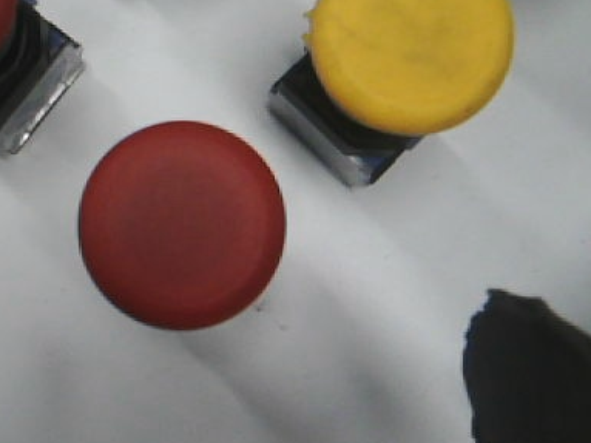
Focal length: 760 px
**Question:** Exchanging the yellow button at <412, 20> with the red button at <182, 206>, does the red button at <182, 206> travel toward the image's left or right side?
**Answer:** Right

**Question:** To push the red button at <182, 206> closer to the yellow button at <412, 20>, which way in the camera image should the gripper shove it, right or left?
**Answer:** Right

**Question:** If you crop this photo a little at a time from the bottom edge, which of the yellow button at <412, 20> or the red button at <182, 206> gets cut off first?
**Answer:** The red button

**Question:** Were the photo printed and hung upside down on a wall, which of the yellow button at <412, 20> or the red button at <182, 206> would be seen nearer the ceiling?
**Answer:** The red button

